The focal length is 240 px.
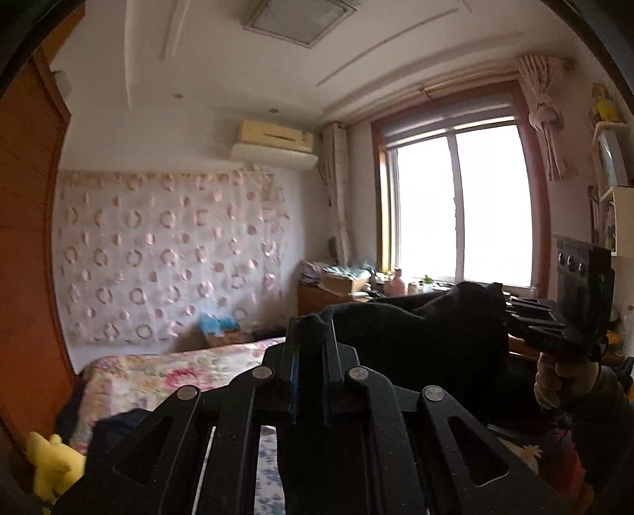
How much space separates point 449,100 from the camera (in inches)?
54.29

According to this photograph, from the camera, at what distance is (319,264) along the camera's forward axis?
234.8cm

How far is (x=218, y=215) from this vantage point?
196.1 centimetres

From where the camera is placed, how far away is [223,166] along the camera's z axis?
1932mm

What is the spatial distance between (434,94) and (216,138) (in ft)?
6.301

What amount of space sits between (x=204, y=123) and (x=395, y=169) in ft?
5.856

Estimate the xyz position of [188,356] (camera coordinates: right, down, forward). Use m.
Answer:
(-0.743, 0.539, 1.285)

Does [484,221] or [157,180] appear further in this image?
[157,180]

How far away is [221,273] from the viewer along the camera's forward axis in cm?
202.7

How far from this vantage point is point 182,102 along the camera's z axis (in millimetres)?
1624

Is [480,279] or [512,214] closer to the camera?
[512,214]

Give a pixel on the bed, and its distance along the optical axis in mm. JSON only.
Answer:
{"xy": [167, 372], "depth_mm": 1064}

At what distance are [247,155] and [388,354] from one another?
2156 mm

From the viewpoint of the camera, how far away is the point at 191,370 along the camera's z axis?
1.141 meters

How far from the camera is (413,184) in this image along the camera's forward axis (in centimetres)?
189.5

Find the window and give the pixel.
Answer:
[455, 206]

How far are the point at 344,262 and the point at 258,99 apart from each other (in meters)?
1.753

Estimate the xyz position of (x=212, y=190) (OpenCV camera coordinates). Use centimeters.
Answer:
(-84.1, -65.1, 190.5)

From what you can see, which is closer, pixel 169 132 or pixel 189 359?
pixel 189 359
